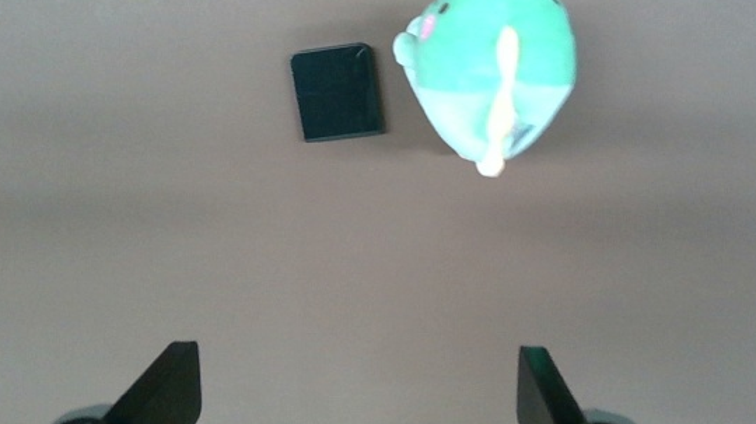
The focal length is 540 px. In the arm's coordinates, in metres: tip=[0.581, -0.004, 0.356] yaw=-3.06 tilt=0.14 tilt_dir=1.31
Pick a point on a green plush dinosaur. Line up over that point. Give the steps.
Green plush dinosaur: pixel (487, 58)
Where the gripper would land: (402, 129)
Error right in the image ≈ 0.057 m
Error up in the image ≈ 0.078 m
Image right, in the arm's axes = (cos(yaw), sin(yaw)) = (cos(-3.06), sin(-3.06)) = (-0.997, -0.082)
Image up, in the arm's axes = (-sin(yaw), cos(yaw)) = (0.082, -0.997)
Move = error right · image right + error up · image up = 0.057 · (-0.997, -0.082) + 0.078 · (0.082, -0.997) = (-0.050, -0.082) m
Goal = tip + move = (0.581, -0.004) + (-0.050, -0.082) = (0.531, -0.086) m
Distance to move = √((-0.050)² + (-0.082)²) = 0.096 m
Already lined up (within 0.02 m)? 0.096 ≥ 0.02, so no
